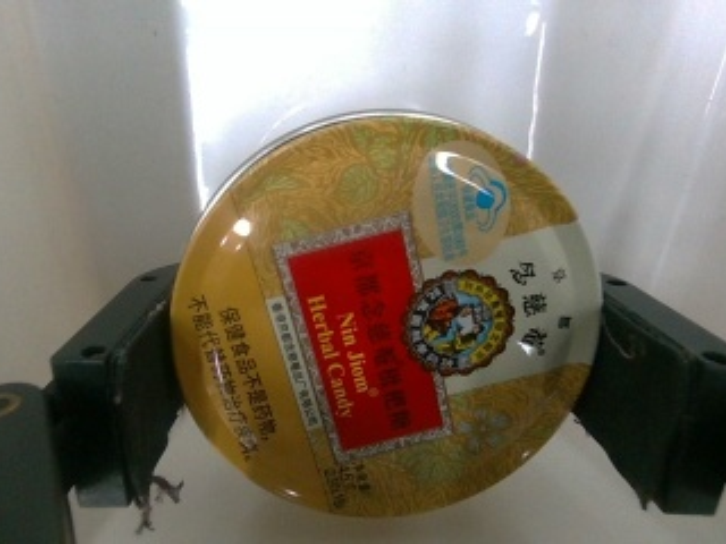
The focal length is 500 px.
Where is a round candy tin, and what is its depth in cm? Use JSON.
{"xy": [386, 304], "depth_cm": 7.6}
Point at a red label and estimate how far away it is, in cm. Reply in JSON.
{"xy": [352, 277], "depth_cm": 7.5}
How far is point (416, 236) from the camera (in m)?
0.07
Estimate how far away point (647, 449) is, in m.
0.07
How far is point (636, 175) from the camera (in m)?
0.12
